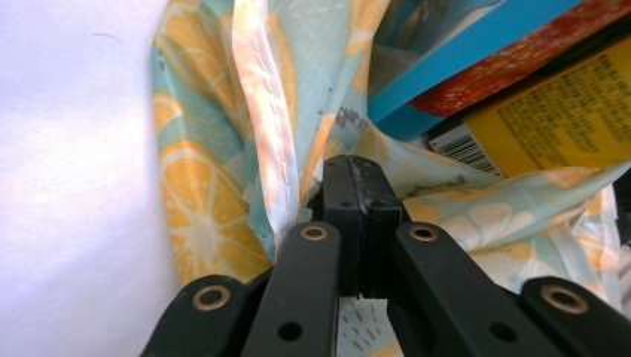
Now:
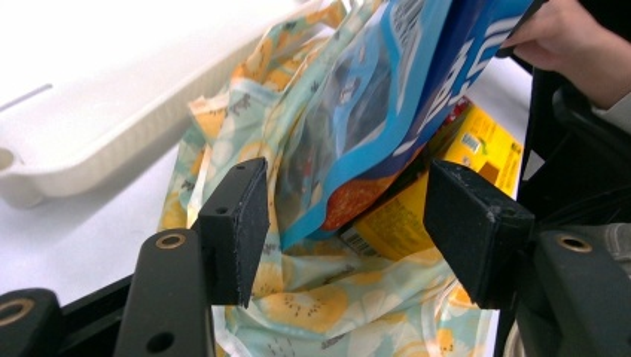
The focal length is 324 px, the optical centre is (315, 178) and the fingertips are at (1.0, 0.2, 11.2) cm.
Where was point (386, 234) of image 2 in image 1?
[533, 133]
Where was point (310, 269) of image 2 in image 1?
[410, 164]
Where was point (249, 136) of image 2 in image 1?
out of view
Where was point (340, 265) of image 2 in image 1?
[450, 171]
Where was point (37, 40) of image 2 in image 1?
out of view
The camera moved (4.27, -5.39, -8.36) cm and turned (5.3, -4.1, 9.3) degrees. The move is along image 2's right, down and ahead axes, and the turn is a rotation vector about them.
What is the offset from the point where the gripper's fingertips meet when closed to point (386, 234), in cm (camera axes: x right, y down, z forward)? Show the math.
Same point in image 1: (533, 133)
Lens distortion: small
With the camera's turn undone = (533, 133) rotated by (-5.3, 4.1, -9.3) degrees = (557, 124)
Shift in x = 557 - 386 = 171 px
Pixels from centre = 557 - 315 = 242 px
Depth = (focal length * move right - pixels from centre * move ahead) / shift = (324 * 4.27 - 242 * (-8.36)) / 171 = (1383.48 - (-2023.12)) / 171 = 3406.6 / 171 = 19.9 cm
Right of the camera = (x - centre x) * depth / focal length = (386 - 315) * 19.9 / 324 = 4.4 cm
Down from the camera = (y - centre y) * depth / focal length = (234 - 178) * 19.9 / 324 = 3.4 cm
From the fingertips = (right, down, depth) - fingertips = (4.4, 3.4, 19.9) - (1.0, 0.2, 11.2) = (3.4, 3.2, 8.7) cm
Between the fingers? no
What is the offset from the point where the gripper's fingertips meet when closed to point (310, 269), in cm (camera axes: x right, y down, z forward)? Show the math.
Same point in image 1: (410, 164)
Lens distortion: small
With the camera's turn undone = (410, 164) rotated by (-5.3, 4.1, -9.3) degrees = (434, 176)
Shift in x = 434 - 310 = 124 px
Pixels from centre = 434 - 315 = 119 px
Depth = (focal length * move right - pixels from centre * move ahead) / shift = (324 * 4.27 - 119 * (-8.36)) / 124 = (1383.48 - (-994.84)) / 124 = 2378.32 / 124 = 19.2 cm
Right of the camera = (x - centre x) * depth / focal length = (310 - 315) * 19.2 / 324 = -0.3 cm
Down from the camera = (y - centre y) * depth / focal length = (269 - 178) * 19.2 / 324 = 5.4 cm
From the fingertips = (right, down, depth) - fingertips = (-0.3, 5.4, 19.2) - (1.0, 0.2, 11.2) = (-1.3, 5.2, 8.0) cm
Between the fingers? no
